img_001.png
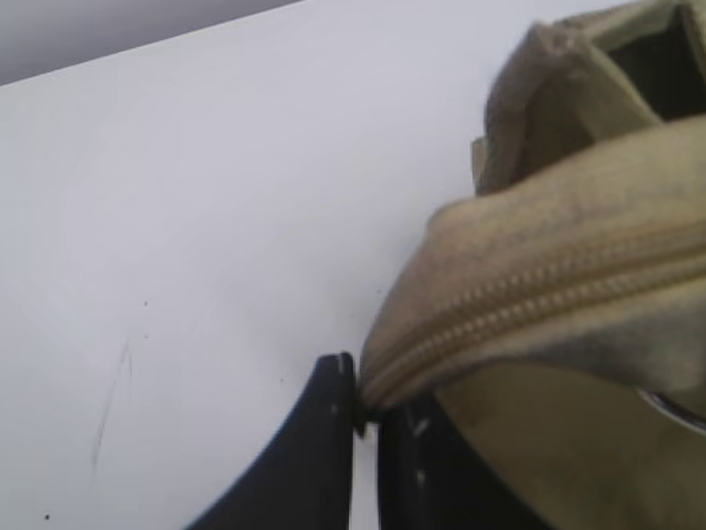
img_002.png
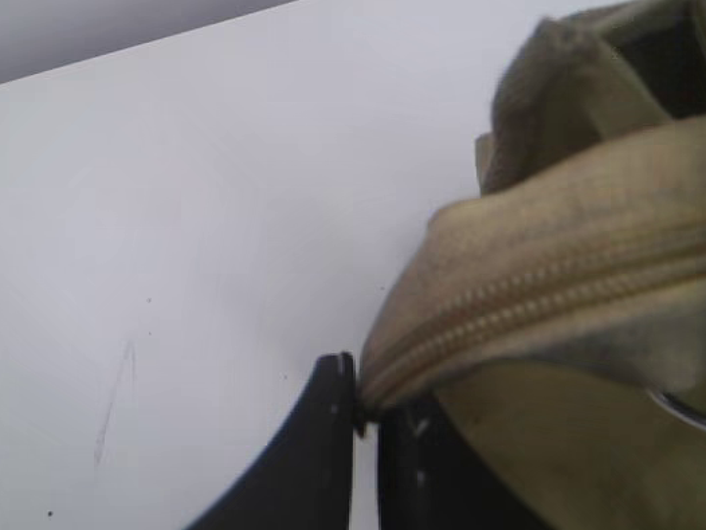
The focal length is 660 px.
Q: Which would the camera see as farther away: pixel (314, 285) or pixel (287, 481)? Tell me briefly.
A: Looks like pixel (314, 285).
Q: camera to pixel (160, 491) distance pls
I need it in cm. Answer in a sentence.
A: The camera is 24.1 cm from pixel (160, 491).
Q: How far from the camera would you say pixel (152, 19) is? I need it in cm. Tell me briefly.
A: Somewhere near 43.1 cm.
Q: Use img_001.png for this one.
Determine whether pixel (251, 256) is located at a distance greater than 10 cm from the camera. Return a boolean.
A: True
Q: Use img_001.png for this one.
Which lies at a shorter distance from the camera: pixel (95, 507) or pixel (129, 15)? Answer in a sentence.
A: It looks like pixel (95, 507) is nearer.
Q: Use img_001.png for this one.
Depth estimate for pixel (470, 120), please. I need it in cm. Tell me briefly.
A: Roughly 38.4 cm from the viewpoint.
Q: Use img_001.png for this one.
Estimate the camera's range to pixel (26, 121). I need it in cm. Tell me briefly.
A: Somewhere near 35.3 cm.
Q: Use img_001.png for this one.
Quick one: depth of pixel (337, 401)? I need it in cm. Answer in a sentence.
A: It's 9.9 cm away.
